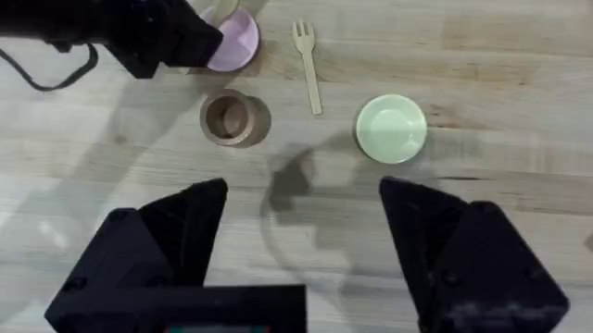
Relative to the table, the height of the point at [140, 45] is 0.14 meters.
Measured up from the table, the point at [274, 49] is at 0.00 meters.
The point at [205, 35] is 0.10 meters above the table.
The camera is 0.40 meters above the table.
